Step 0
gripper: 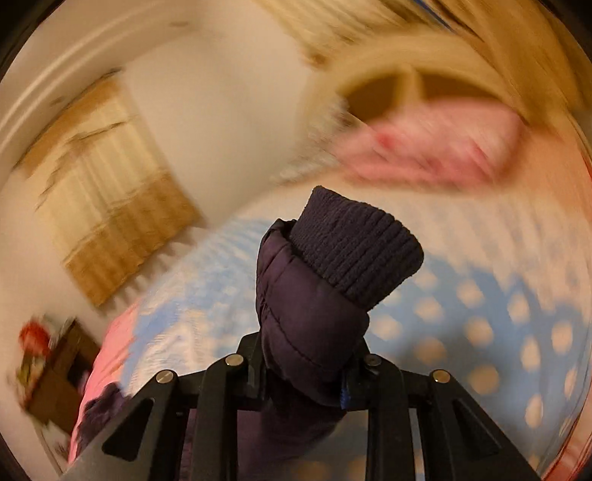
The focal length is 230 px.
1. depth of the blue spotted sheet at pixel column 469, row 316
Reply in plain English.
Around 0.6 feet.
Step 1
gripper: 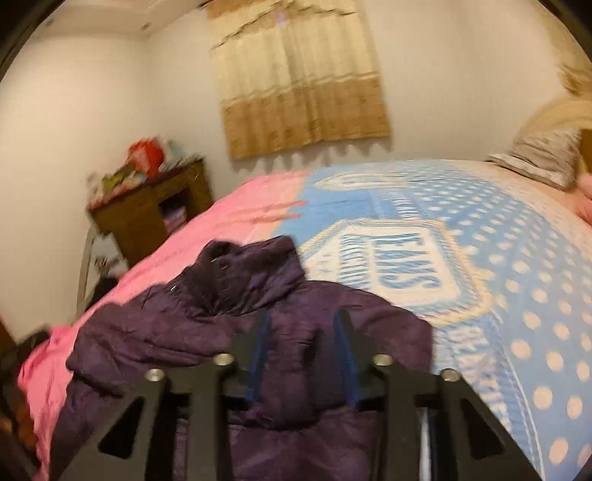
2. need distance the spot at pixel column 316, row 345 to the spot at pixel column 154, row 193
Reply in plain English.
Looks like 6.0 feet.
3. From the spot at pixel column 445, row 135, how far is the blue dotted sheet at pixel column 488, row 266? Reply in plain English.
~6.5 feet
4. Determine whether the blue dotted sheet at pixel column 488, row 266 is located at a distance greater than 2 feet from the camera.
no
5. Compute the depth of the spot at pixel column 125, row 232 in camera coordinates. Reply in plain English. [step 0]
Roughly 5.6 feet.
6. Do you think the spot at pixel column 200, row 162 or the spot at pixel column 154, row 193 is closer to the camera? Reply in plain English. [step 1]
The nearer one is the spot at pixel column 154, row 193.
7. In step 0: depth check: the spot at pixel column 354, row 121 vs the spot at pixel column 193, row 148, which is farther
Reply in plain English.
The spot at pixel column 193, row 148 is deeper.
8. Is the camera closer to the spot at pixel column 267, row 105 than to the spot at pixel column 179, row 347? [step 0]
no
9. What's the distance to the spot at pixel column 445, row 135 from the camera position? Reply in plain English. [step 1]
Roughly 5.3 feet.
